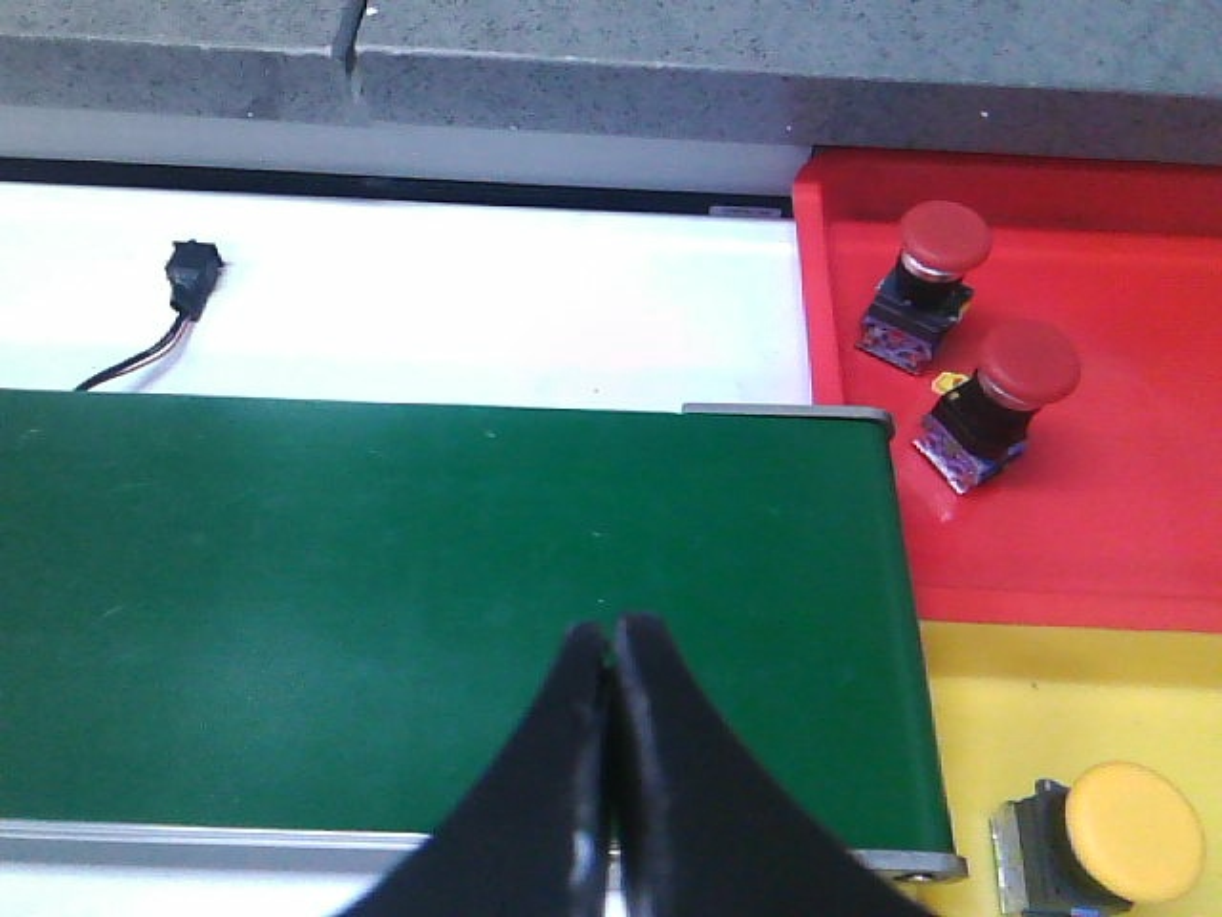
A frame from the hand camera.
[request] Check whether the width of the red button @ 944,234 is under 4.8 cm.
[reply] yes
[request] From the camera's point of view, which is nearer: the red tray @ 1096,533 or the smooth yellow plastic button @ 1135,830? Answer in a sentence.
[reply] The nearer one is the smooth yellow plastic button.
